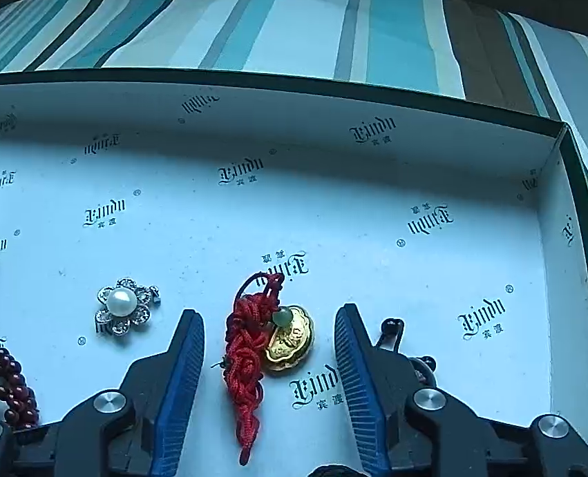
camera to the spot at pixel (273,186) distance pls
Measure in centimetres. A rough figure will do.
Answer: about 17 cm
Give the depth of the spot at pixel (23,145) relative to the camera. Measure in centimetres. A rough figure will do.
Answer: about 19 cm
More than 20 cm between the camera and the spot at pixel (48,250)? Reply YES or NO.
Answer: NO
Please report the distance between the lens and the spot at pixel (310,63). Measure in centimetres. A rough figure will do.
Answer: about 22 cm
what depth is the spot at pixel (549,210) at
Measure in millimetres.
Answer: about 146 mm
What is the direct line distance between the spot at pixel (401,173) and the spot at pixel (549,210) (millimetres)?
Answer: about 64 mm
